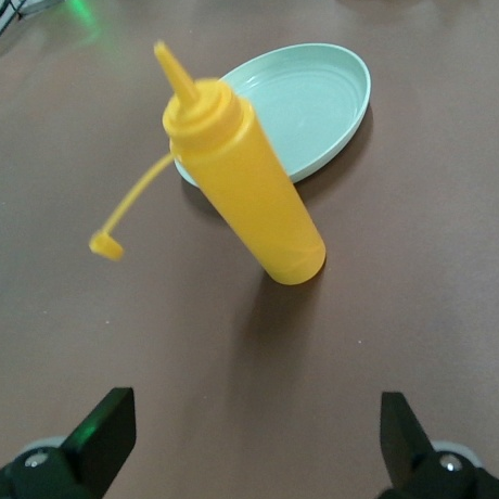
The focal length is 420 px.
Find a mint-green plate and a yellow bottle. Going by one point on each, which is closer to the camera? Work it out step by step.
Mint-green plate: at (309, 90), depth ≈ 41.8 cm
Yellow bottle: at (219, 142), depth ≈ 19.7 cm
Compare the depths: 19.7 < 41.8
Answer: yellow bottle
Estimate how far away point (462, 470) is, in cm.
10.0
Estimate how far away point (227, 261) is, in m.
0.342
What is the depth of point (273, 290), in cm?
31.0
